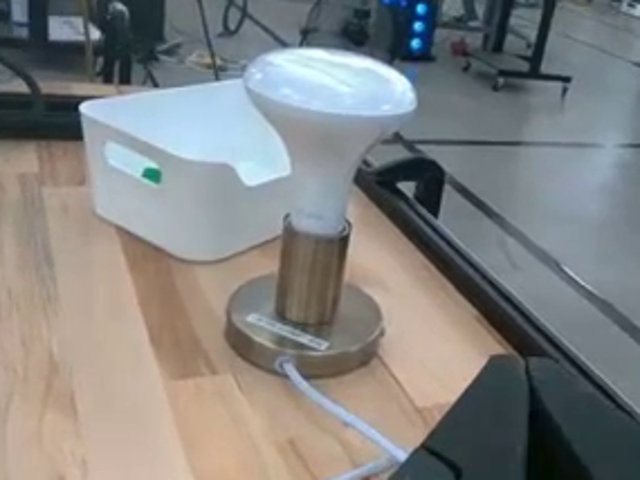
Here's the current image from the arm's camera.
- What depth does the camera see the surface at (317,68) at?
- Roughly 39.4 centimetres
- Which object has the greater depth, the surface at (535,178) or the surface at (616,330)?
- The surface at (535,178)
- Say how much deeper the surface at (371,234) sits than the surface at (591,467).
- Roughly 55.4 centimetres
